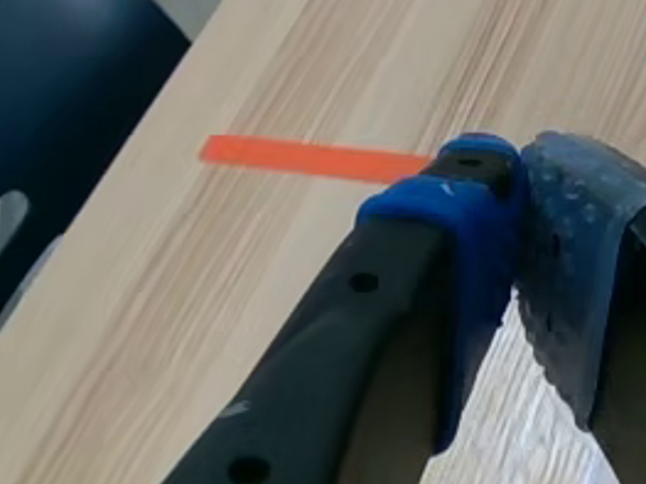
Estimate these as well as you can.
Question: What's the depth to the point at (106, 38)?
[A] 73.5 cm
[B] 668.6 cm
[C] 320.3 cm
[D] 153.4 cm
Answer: A

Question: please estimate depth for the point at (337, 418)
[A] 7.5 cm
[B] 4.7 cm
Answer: A

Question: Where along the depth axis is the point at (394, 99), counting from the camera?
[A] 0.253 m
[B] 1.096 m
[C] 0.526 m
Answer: C

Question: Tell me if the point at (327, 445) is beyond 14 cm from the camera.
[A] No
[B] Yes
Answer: A

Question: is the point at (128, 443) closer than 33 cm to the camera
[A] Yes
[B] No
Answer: B

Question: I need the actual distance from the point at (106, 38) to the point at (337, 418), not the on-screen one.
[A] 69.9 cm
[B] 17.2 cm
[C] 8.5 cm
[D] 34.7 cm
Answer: A

